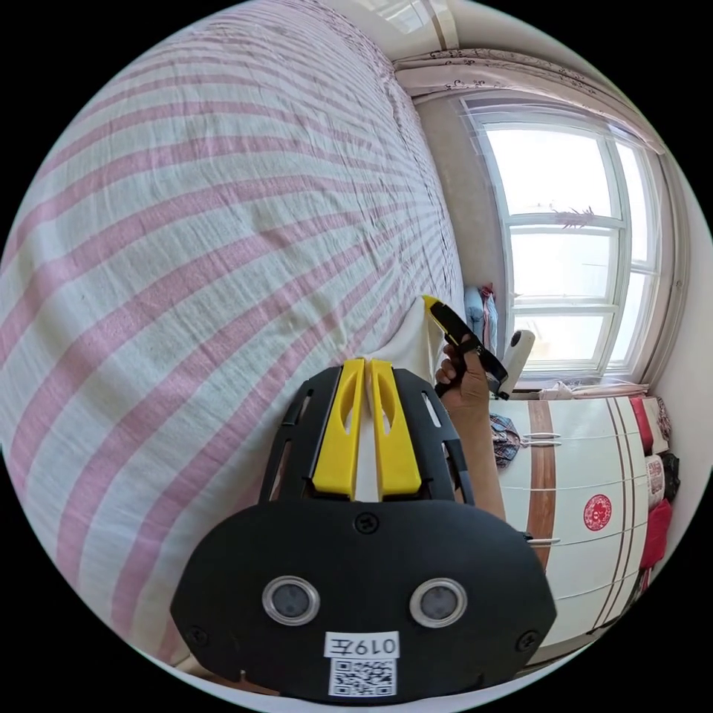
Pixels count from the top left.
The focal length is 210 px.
1. Who is nearer to the camera, the spot at pixel <486, 290> or the striped bed sheet at <185, 260>?
striped bed sheet at <185, 260>
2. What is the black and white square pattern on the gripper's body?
It is a QR code.
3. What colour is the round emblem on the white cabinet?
Red.
4. Would you say the spot at pixel <382, 224> sits under 0.8 metres away from the camera? True or false?
True
5. Camera-to-spot at pixel <332, 224> range, in m? Leave out the unit.
0.215
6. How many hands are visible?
One hand.
